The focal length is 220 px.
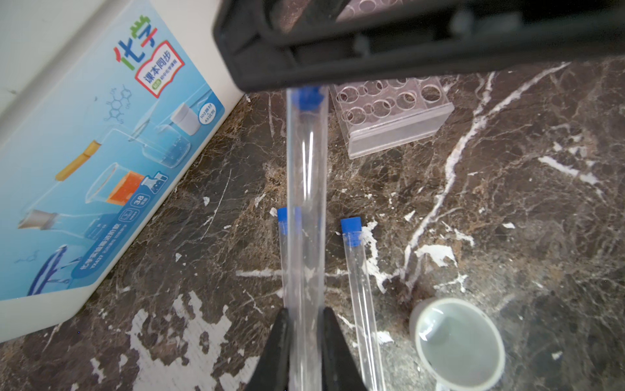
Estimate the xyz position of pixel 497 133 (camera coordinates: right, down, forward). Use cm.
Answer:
(16.2, -4.8, 18.2)

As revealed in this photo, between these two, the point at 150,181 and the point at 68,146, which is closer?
the point at 68,146

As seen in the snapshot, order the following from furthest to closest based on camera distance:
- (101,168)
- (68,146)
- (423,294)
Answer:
(423,294) > (101,168) > (68,146)

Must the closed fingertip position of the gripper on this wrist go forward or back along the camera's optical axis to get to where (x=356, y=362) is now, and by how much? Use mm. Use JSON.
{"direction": "forward", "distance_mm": 64}

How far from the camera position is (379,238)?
0.176m

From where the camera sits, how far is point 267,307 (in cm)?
17.6

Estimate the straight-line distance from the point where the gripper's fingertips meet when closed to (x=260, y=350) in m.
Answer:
0.102

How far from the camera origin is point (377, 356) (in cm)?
15.8

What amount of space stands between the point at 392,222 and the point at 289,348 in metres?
0.130

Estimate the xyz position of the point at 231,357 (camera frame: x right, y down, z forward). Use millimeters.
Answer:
(-57, 118, 171)

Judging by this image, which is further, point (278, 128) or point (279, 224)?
point (278, 128)

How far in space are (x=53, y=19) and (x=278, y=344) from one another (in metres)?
0.150

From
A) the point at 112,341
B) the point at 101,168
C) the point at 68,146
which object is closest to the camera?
the point at 68,146

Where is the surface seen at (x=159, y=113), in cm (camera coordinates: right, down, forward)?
(-10.0, -5.3, 15.3)

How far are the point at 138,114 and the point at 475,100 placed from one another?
263 millimetres

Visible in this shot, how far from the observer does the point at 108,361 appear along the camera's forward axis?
184mm

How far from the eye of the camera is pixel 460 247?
6.55 inches

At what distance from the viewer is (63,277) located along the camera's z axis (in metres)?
0.158

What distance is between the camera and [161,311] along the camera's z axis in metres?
0.187

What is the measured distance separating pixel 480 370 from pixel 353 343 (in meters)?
0.075

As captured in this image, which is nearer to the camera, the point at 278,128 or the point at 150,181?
the point at 150,181

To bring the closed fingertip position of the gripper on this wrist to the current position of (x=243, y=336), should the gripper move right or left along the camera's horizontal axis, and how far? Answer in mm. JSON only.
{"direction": "left", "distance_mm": 47}

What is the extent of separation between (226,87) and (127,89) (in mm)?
80

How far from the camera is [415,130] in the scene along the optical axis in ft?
0.569

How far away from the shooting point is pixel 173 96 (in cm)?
15.5

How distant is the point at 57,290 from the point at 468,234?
309 mm

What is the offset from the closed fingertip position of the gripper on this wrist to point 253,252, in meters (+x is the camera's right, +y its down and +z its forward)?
(-0.043, -0.005, 0.094)
